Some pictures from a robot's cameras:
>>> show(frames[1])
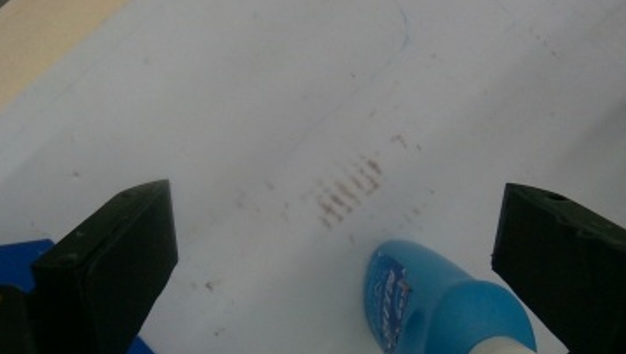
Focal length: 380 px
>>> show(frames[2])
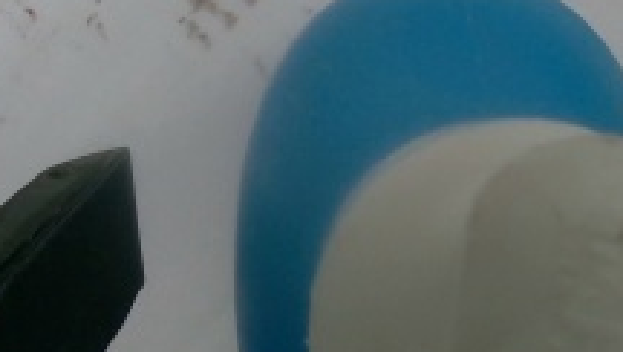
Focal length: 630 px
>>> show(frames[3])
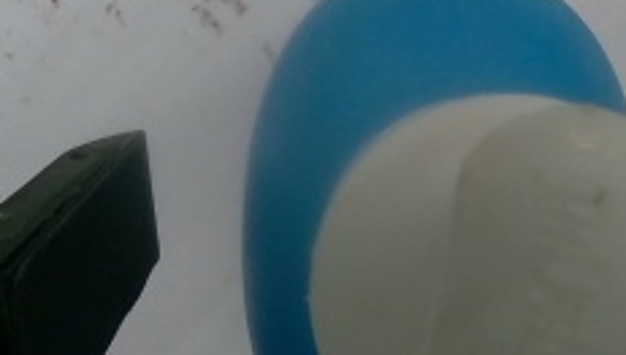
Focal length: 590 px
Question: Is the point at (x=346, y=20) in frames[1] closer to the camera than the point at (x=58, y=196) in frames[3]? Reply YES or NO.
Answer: NO.

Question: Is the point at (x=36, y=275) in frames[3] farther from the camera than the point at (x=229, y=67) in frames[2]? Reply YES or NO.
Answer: NO.

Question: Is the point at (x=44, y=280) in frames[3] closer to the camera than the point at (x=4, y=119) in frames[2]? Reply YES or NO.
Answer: YES.

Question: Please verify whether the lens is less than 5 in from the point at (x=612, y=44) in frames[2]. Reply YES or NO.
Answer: NO.

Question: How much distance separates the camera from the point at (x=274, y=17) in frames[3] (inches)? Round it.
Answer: 9

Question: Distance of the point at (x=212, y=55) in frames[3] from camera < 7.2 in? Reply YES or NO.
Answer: NO.

